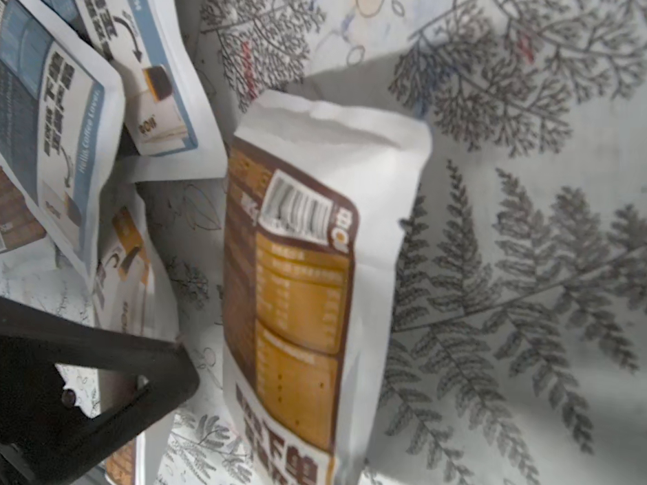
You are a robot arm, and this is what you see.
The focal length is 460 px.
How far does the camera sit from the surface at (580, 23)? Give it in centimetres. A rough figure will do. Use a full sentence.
The surface at (580, 23) is at a depth of 9 centimetres.
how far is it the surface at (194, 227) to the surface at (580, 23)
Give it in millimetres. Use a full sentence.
A string stretched from the surface at (194, 227) to the surface at (580, 23) would measure 151 millimetres.
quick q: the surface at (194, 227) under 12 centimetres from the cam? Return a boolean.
False
